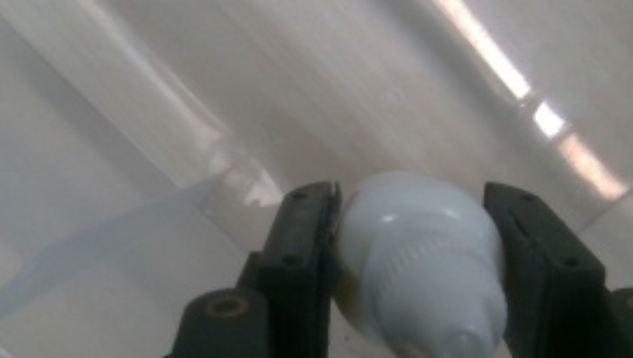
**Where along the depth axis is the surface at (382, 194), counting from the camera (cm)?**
9.0 cm

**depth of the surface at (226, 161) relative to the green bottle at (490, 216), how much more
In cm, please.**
not in the image

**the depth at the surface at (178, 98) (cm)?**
16.3 cm

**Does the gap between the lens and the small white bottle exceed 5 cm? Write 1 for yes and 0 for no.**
1

